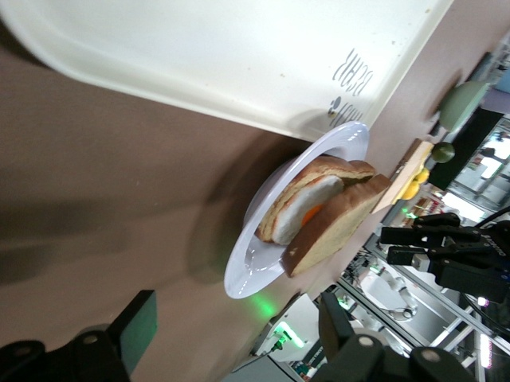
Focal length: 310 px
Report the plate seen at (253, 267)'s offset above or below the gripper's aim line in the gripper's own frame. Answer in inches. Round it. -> down: 1 in
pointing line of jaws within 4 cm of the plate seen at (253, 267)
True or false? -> true
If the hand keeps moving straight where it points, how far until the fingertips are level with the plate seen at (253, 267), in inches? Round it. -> about 6 in
